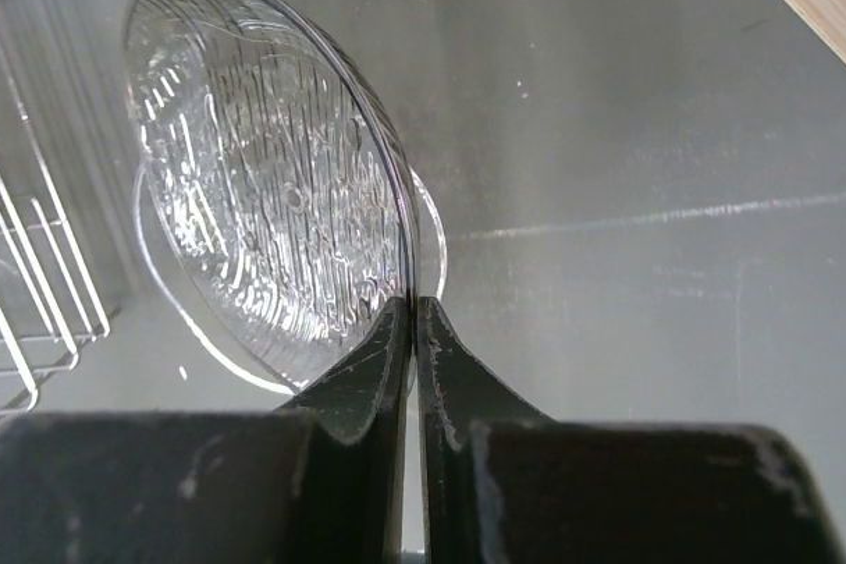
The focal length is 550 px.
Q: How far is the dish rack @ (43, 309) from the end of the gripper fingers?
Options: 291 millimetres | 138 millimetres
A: 291 millimetres
